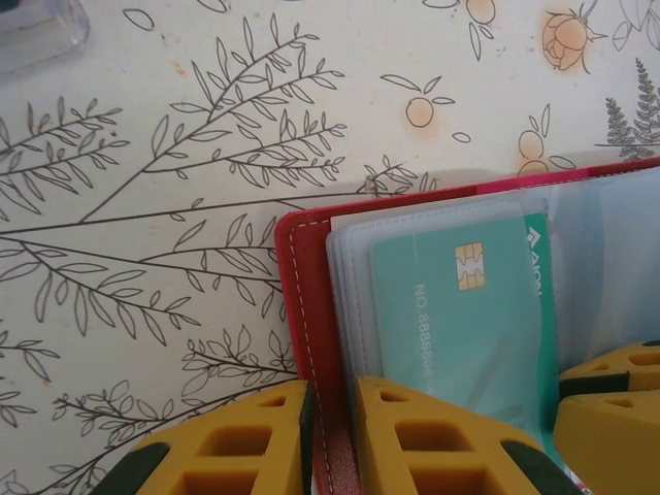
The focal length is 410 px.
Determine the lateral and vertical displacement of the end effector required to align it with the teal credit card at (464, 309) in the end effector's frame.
It needs 0.032 m to the right and 0.015 m up.
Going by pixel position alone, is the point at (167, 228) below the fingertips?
No.
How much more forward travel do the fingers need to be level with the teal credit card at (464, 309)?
Approx. 0.015 m.
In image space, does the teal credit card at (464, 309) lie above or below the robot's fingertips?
The teal credit card at (464, 309) appears above the robot's fingertips in the photo.
